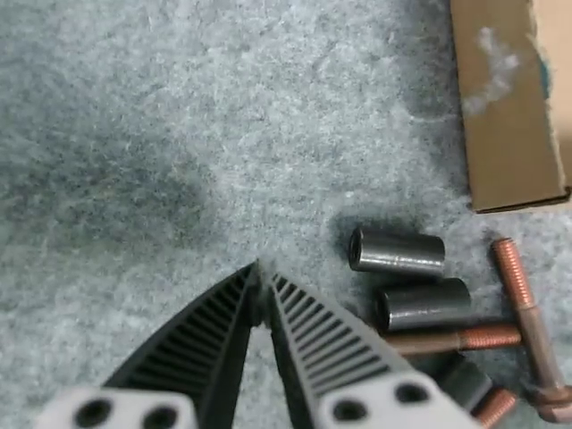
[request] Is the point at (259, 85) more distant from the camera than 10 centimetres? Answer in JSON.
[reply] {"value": true}
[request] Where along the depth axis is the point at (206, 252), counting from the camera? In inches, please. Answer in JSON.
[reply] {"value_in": 6}
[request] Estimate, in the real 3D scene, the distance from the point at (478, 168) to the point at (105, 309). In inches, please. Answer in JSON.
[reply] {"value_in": 6}
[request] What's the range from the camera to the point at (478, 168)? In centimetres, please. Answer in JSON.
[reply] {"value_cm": 17}
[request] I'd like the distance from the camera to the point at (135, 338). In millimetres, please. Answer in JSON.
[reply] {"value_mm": 152}
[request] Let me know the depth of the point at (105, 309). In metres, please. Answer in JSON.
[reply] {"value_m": 0.15}
